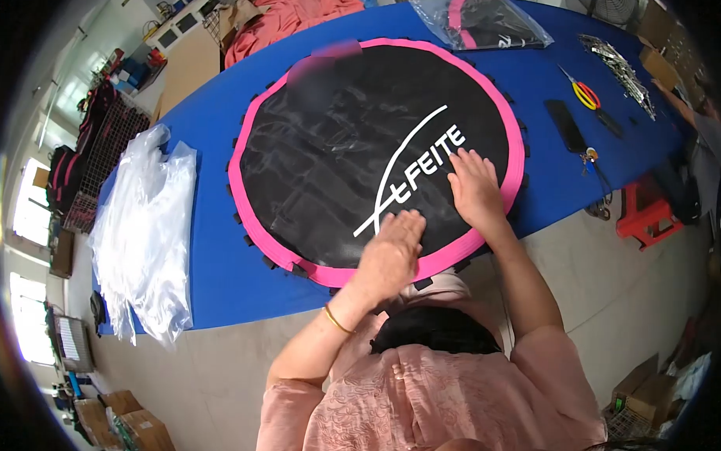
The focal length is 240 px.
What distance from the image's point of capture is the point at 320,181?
505 millimetres

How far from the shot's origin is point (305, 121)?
1.875ft

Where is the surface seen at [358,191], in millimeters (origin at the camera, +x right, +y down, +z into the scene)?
(-5, -69, 482)

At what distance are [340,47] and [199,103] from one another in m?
0.605

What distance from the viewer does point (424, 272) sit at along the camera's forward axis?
0.390 meters

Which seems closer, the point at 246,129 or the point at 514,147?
the point at 514,147

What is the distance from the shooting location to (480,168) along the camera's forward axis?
0.413 meters

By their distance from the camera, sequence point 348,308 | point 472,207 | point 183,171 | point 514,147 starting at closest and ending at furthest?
point 348,308, point 472,207, point 514,147, point 183,171

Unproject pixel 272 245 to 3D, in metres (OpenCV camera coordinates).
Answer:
(-0.179, 0.041, 0.470)

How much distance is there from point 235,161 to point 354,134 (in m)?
0.327

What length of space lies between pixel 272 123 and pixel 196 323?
23.05 inches

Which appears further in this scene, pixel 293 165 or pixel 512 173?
pixel 293 165

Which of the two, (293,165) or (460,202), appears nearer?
(460,202)

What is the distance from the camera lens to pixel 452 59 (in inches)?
20.56

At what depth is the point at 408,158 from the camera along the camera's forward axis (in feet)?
1.561

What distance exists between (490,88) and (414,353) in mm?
617

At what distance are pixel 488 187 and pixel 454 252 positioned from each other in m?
0.136

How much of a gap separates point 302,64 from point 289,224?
539mm

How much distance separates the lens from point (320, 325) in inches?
13.53

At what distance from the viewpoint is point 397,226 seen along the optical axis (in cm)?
41.5

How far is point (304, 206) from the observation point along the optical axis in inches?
19.45

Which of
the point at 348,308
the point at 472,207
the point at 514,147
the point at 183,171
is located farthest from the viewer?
the point at 183,171

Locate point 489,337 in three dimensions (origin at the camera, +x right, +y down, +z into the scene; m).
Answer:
(0.243, 0.215, 0.374)
